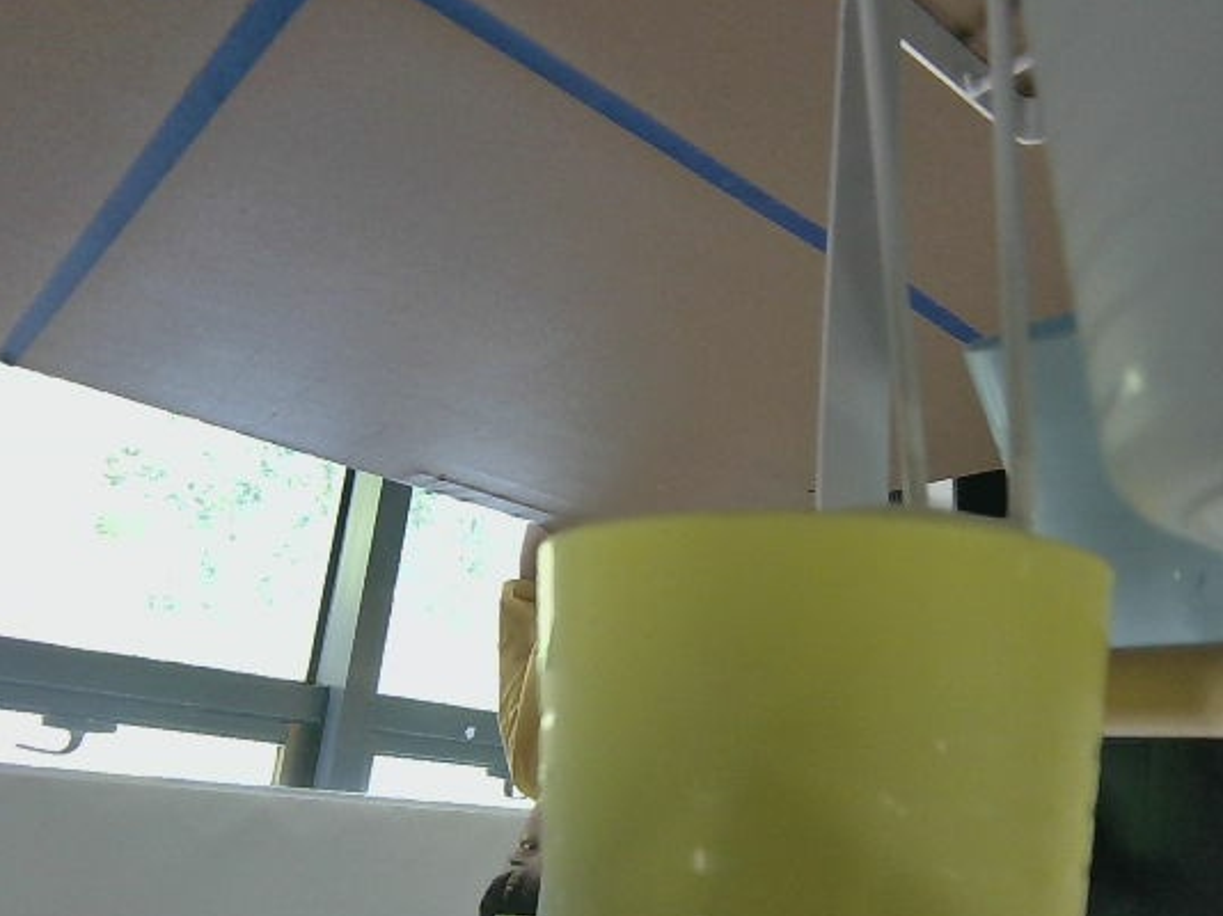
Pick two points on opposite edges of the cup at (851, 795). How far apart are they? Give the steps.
Real size ≈ 5.4 cm
Edges: (543, 795), (1093, 795)
Size in the image = 1093 − 543 = 550 px
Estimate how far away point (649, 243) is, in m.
0.372
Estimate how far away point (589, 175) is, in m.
0.336
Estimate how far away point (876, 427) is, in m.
0.215
